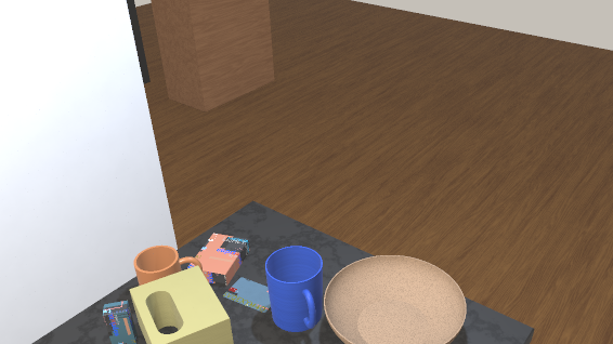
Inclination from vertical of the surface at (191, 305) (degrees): 90
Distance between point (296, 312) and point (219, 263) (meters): 0.199
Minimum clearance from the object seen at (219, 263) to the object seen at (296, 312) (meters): 0.099
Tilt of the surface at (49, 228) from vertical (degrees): 0
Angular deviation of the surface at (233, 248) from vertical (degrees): 89
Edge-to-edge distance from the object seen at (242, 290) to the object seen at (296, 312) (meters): 0.007
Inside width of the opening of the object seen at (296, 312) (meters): 0.083
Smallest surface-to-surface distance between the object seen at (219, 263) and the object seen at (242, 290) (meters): 0.008
